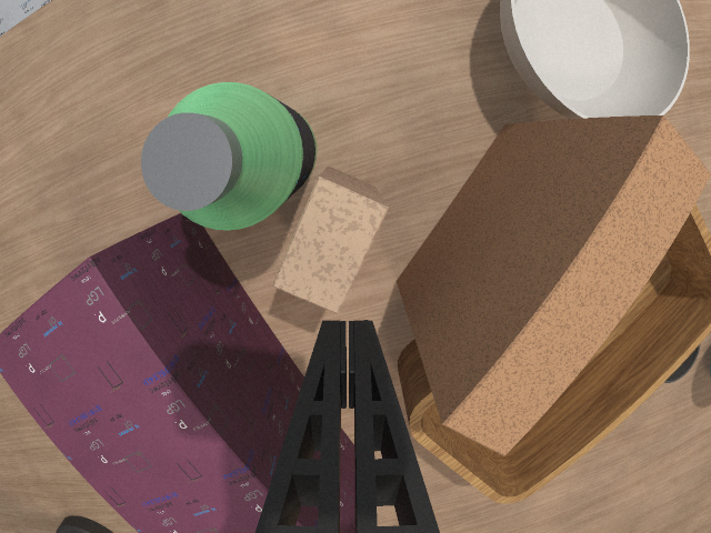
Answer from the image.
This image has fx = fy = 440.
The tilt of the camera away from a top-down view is 16 deg.
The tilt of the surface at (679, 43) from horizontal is 88 deg.
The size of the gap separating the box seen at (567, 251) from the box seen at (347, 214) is 0.038 m.
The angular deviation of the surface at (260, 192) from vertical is 31 deg.
